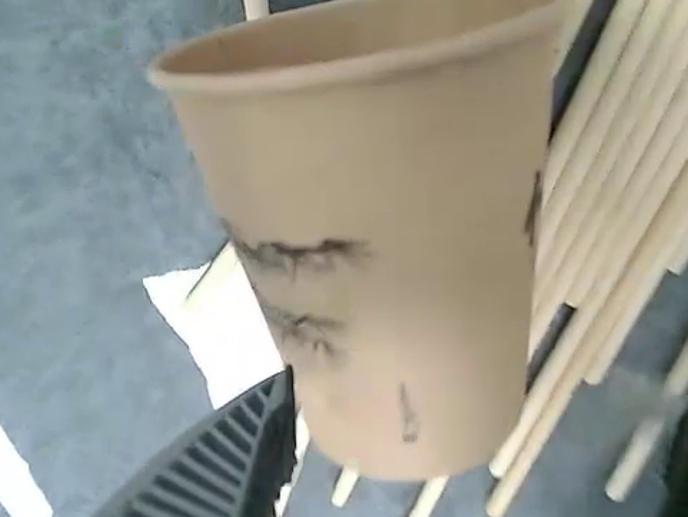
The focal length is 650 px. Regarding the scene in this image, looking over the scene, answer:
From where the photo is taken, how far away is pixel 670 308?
0.18m

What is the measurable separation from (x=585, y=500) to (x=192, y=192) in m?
0.17

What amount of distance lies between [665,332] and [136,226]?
0.15 m

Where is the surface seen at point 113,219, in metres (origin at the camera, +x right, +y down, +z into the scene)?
(-0.057, -0.010, 0.161)

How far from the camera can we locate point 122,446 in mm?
202

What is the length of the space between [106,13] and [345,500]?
0.16 meters

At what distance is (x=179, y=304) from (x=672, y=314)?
0.14 meters

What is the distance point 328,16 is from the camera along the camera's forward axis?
13.0 centimetres

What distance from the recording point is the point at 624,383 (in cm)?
19.2

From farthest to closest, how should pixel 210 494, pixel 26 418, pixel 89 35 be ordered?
pixel 26 418, pixel 89 35, pixel 210 494

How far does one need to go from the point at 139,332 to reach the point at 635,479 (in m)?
0.17

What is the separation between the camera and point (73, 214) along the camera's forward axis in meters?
0.16

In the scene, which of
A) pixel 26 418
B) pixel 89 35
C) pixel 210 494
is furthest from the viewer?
pixel 26 418

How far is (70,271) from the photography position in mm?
167

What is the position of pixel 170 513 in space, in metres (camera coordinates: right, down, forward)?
(-0.024, 0.035, 0.089)

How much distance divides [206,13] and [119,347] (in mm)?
93

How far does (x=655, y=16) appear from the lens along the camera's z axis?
13.8 centimetres

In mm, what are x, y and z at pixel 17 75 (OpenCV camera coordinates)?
(-71, -40, 143)

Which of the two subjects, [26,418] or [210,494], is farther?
[26,418]

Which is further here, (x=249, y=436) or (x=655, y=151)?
(x=655, y=151)

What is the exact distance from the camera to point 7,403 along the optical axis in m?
0.19

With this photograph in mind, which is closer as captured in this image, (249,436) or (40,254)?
(249,436)

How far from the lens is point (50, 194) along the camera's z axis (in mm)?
157
